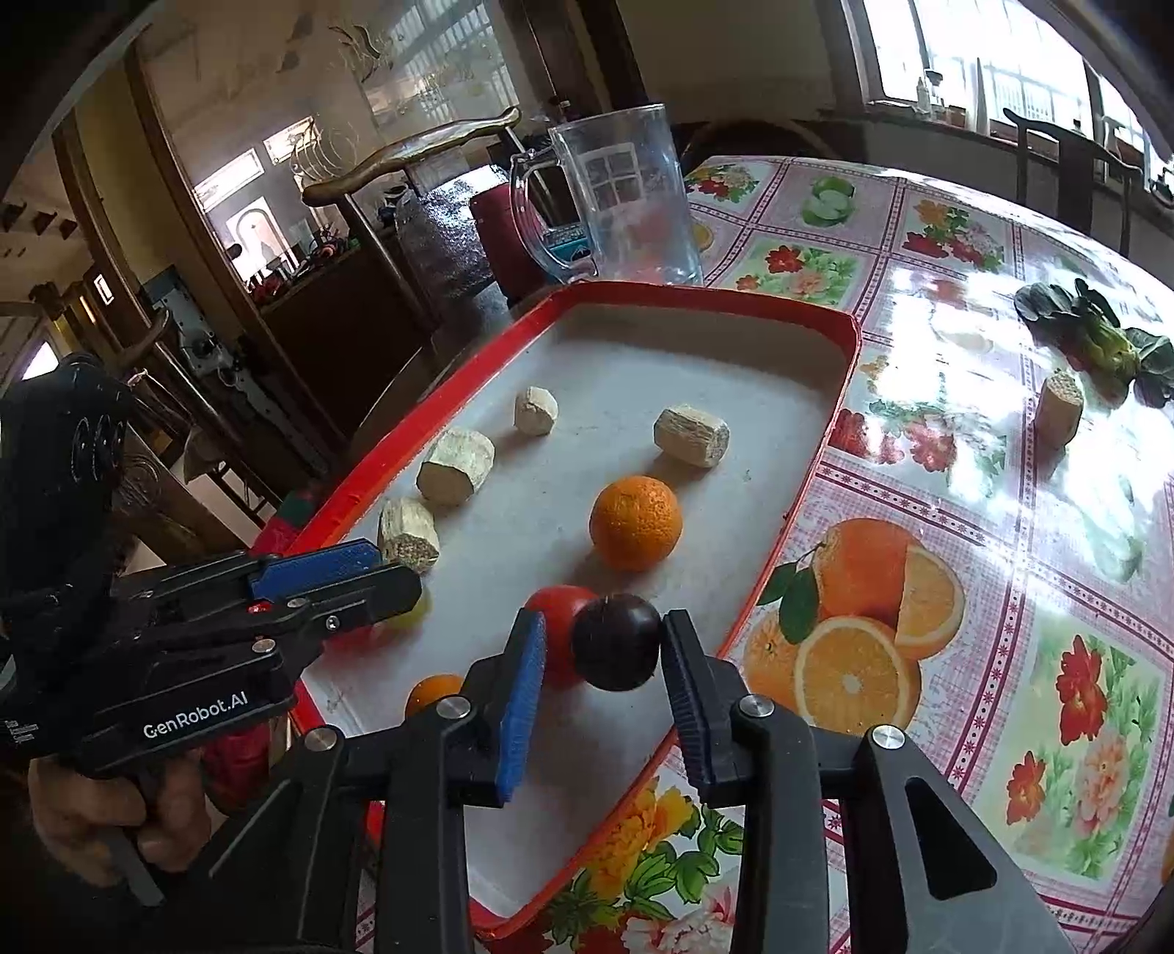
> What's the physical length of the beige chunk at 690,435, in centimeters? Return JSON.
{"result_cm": 3.2}
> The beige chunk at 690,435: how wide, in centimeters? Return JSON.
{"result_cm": 2.3}
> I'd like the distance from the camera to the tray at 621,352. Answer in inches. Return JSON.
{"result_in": 10.6}
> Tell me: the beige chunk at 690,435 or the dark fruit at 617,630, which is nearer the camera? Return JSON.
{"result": "dark fruit"}
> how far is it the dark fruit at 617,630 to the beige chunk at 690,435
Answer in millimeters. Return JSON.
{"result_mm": 97}
